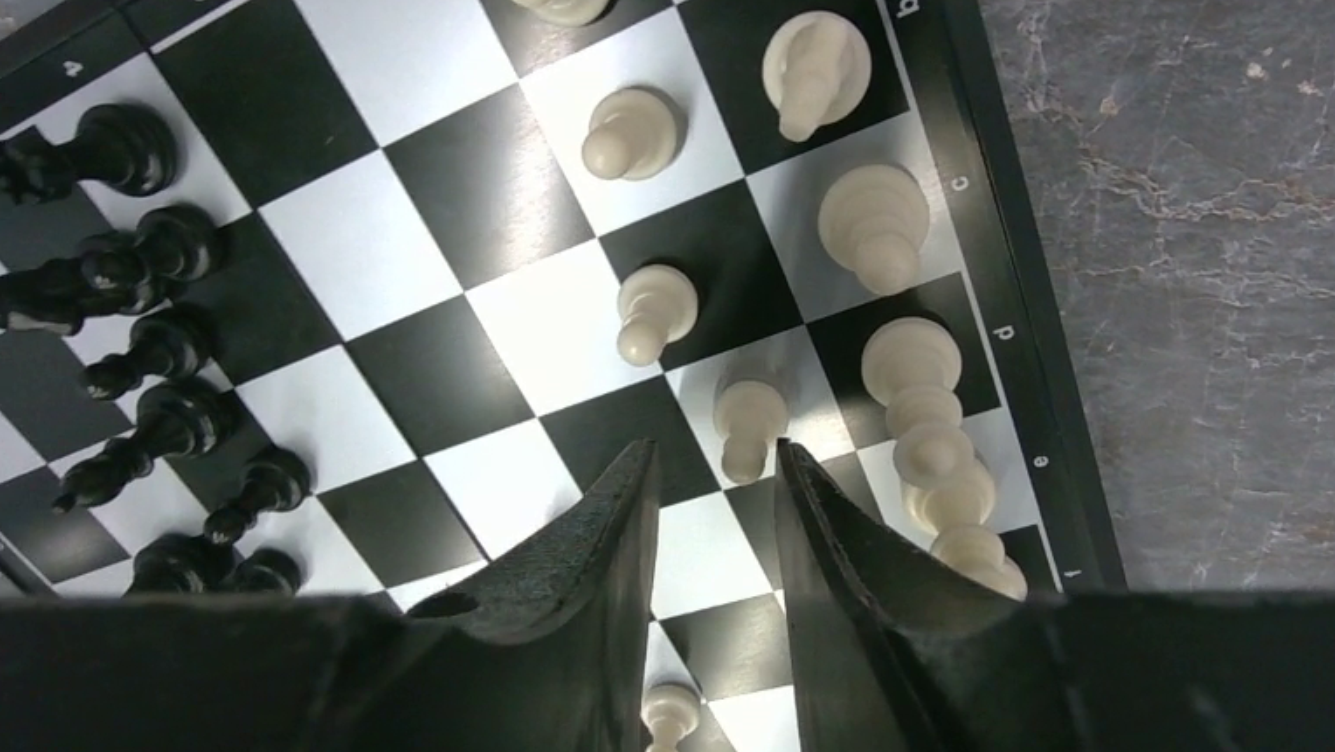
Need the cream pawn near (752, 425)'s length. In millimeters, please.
22 mm.
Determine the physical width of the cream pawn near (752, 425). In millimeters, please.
14 mm.
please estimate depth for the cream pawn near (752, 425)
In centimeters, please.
15.7 cm.
